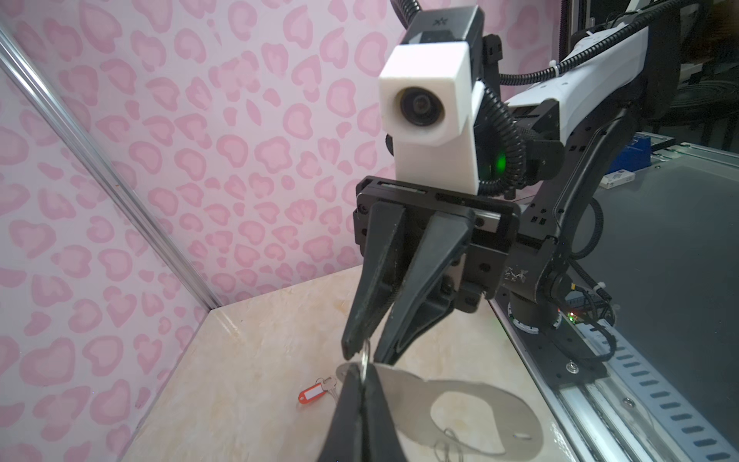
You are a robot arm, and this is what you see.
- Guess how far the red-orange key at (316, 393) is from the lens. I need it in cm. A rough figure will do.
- roughly 43 centimetres
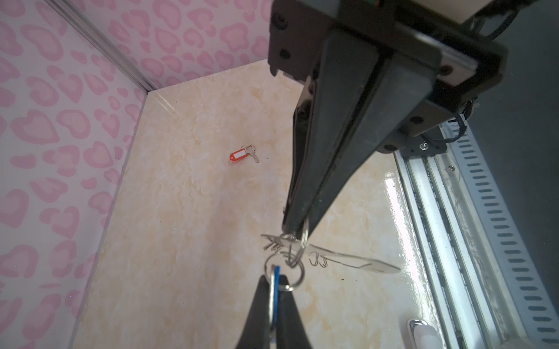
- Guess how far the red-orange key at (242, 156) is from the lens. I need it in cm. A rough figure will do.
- roughly 47 centimetres
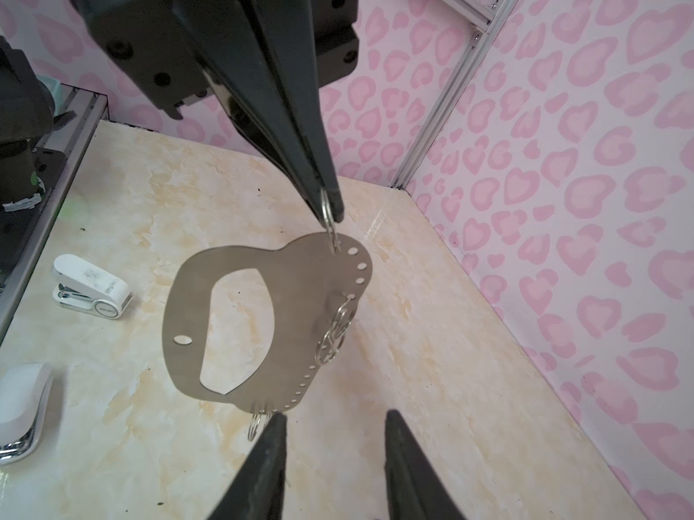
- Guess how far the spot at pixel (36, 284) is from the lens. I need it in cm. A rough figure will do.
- roughly 28 centimetres
